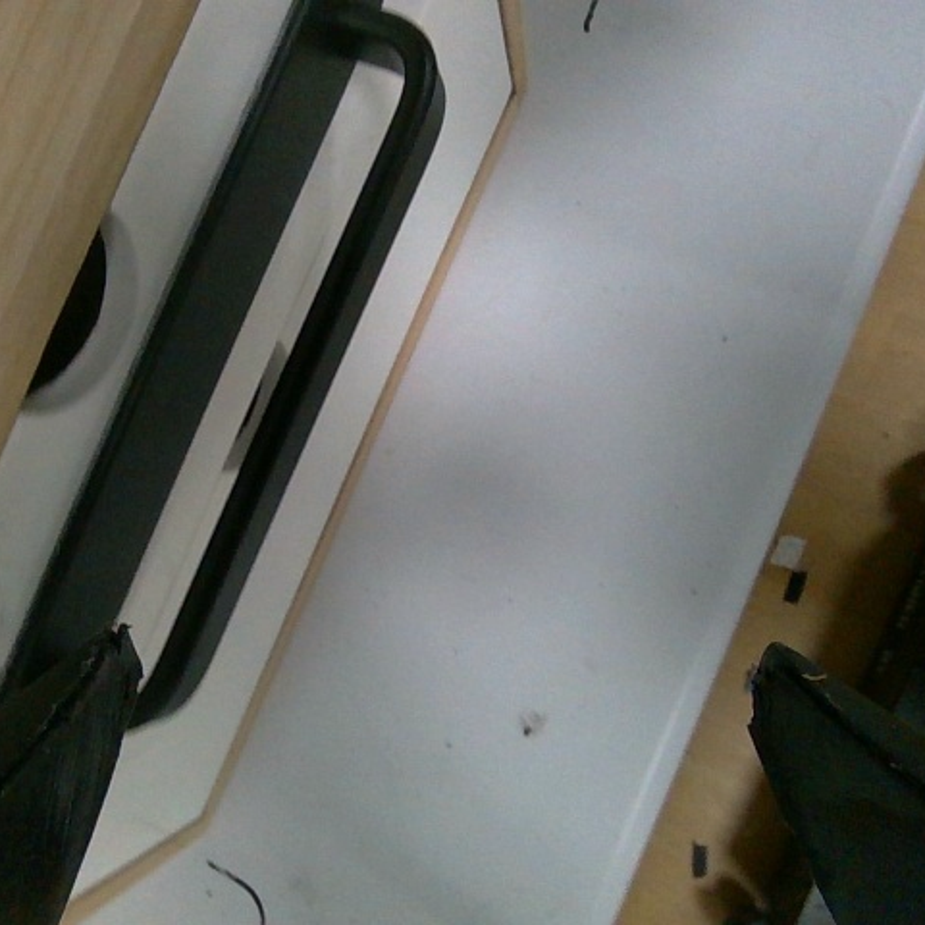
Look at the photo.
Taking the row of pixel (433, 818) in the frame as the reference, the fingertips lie above it.
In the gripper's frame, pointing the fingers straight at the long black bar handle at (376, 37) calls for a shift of 0.01 meters to the left and 0.07 meters up.
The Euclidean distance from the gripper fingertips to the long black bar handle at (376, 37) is 0.14 meters.
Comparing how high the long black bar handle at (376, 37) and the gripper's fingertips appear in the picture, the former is higher.
